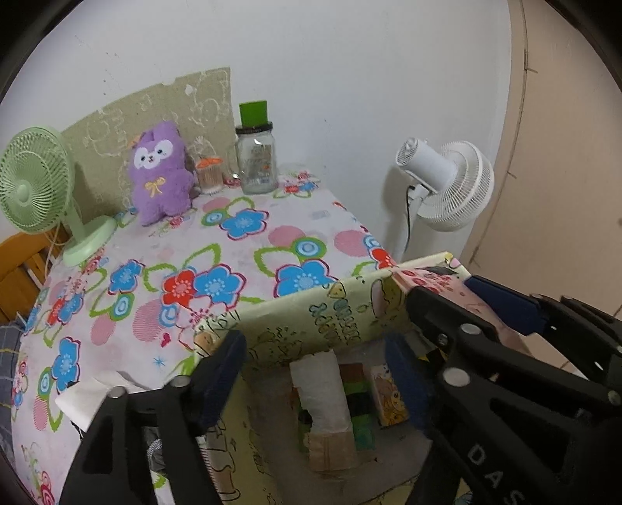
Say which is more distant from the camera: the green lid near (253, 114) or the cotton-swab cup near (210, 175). The cotton-swab cup.
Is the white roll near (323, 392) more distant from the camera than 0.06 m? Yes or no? Yes.
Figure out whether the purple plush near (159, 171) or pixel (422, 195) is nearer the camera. The purple plush near (159, 171).
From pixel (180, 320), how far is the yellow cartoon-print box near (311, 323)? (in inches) 7.0 in.
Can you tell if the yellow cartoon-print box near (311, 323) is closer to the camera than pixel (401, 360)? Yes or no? No.
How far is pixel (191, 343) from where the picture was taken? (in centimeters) 22.2 cm.
